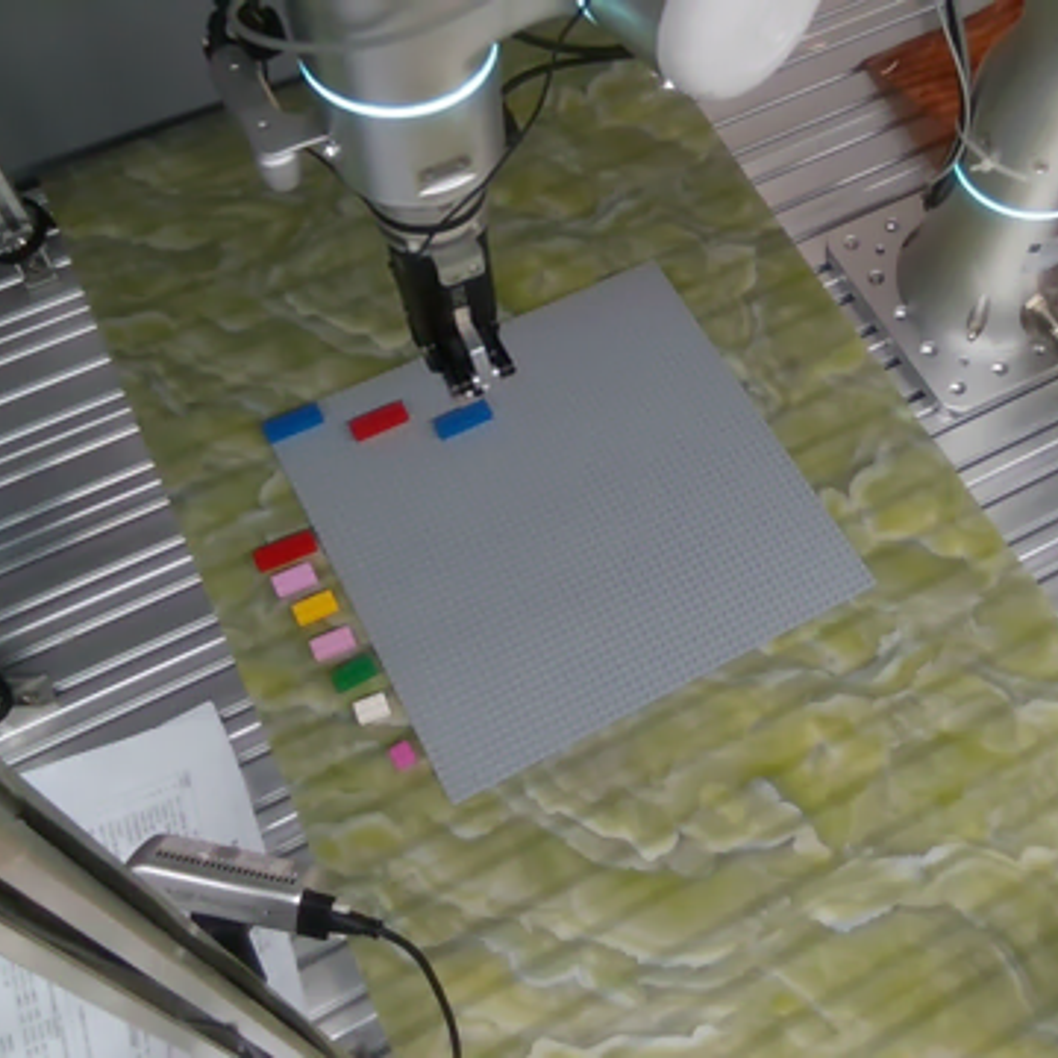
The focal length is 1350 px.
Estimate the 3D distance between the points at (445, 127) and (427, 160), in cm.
2.0
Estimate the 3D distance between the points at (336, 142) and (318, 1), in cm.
10.3
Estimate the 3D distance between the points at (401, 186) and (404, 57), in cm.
9.1
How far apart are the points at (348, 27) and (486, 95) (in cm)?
10.1
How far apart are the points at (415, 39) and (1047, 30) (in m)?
0.489
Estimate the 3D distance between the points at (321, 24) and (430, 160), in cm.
9.4
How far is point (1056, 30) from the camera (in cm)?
92.7
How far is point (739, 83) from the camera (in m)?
0.661
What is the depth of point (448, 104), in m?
0.692
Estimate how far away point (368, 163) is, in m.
0.716
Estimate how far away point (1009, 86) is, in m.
0.996
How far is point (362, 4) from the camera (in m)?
0.620
